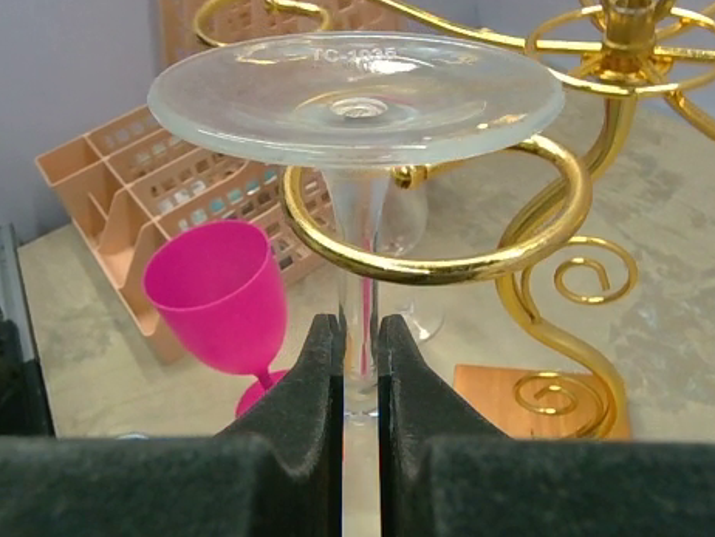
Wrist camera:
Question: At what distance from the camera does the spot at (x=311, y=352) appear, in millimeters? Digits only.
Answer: 116

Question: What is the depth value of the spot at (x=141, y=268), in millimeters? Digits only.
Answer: 576

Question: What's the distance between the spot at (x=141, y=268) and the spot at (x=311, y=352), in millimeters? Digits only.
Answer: 500

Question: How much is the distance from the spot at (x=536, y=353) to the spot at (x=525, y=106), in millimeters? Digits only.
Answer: 413

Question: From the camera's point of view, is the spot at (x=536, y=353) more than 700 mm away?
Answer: No

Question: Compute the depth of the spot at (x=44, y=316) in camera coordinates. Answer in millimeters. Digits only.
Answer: 642

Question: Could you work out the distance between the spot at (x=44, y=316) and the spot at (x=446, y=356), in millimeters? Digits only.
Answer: 428

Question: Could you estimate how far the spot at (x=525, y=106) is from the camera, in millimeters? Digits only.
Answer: 98

